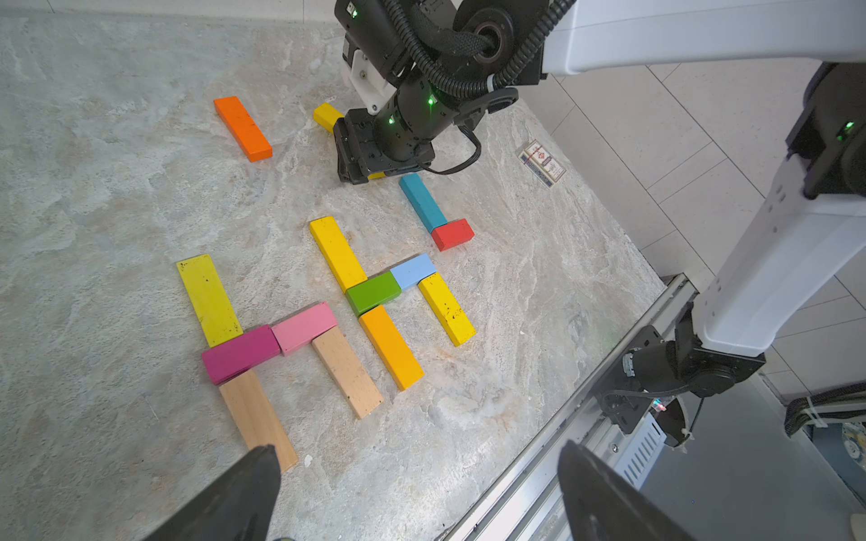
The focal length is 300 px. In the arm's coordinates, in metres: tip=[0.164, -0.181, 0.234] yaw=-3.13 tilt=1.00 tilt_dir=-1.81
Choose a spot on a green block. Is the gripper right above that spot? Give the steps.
Green block: pixel (380, 290)
Going straight down, the gripper lands at: (333, 454)
Gap right in the image ≈ 0.031 m
Gap up in the image ≈ 0.160 m
Image right, in the arm's axes = (cos(yaw), sin(yaw)) = (cos(-3.13), sin(-3.13)) = (-1.000, -0.012)
Image up, in the arm's axes = (-sin(yaw), cos(yaw)) = (0.012, -1.000)
Move = gap right · image right + gap up · image up = 0.031 · (-1.000, -0.012) + 0.160 · (0.012, -1.000) = (-0.029, -0.160) m
New position = tip + move = (0.164, -0.181) + (-0.029, -0.160) = (0.135, -0.341) m
Distance to move = √((-0.029)² + (-0.160)²) = 0.163 m
Lined up (within 0.02 m)? 0.163 ≥ 0.02, so no
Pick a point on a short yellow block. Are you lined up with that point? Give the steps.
Short yellow block: pixel (449, 312)
Going straight down, the gripper lands at: (333, 454)
Gap right in the image ≈ 0.120 m
Gap up in the image ≈ 0.146 m
Image right, in the arm's axes = (cos(yaw), sin(yaw)) = (cos(-3.13), sin(-3.13)) = (-1.000, -0.012)
Image up, in the arm's axes = (-sin(yaw), cos(yaw)) = (0.012, -1.000)
Move = gap right · image right + gap up · image up = 0.120 · (-1.000, -0.012) + 0.146 · (0.012, -1.000) = (-0.118, -0.147) m
New position = tip + move = (0.164, -0.181) + (-0.118, -0.147) = (0.046, -0.328) m
Distance to move = √((-0.118)² + (-0.147)²) = 0.189 m
Lined up (within 0.02 m)? 0.189 ≥ 0.02, so no
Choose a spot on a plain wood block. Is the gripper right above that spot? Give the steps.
Plain wood block: pixel (335, 352)
Going straight down, the gripper lands at: (333, 454)
Gap right in the image ≈ -0.011 m
Gap up in the image ≈ 0.086 m
Image right, in the arm's axes = (cos(yaw), sin(yaw)) = (cos(-3.13), sin(-3.13)) = (-1.000, -0.012)
Image up, in the arm's axes = (-sin(yaw), cos(yaw)) = (0.012, -1.000)
Move = gap right · image right + gap up · image up = -0.011 · (-1.000, -0.012) + 0.086 · (0.012, -1.000) = (0.012, -0.086) m
New position = tip + move = (0.164, -0.181) + (0.012, -0.086) = (0.176, -0.267) m
Distance to move = √(0.012² + (-0.086)²) = 0.087 m
Lined up (within 0.02 m)? 0.087 ≥ 0.02, so no
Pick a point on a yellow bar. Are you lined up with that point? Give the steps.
Yellow bar: pixel (220, 325)
Going straight down, the gripper lands at: (333, 454)
Gap right in the image ≈ -0.117 m
Gap up in the image ≈ 0.100 m
Image right, in the arm's axes = (cos(yaw), sin(yaw)) = (cos(-3.13), sin(-3.13)) = (-1.000, -0.012)
Image up, in the arm's axes = (-sin(yaw), cos(yaw)) = (0.012, -1.000)
Move = gap right · image right + gap up · image up = -0.117 · (-1.000, -0.012) + 0.100 · (0.012, -1.000) = (0.118, -0.099) m
New position = tip + move = (0.164, -0.181) + (0.118, -0.099) = (0.282, -0.280) m
Distance to move = √(0.118² + (-0.099)²) = 0.154 m
Lined up (within 0.02 m)? 0.154 ≥ 0.02, so no
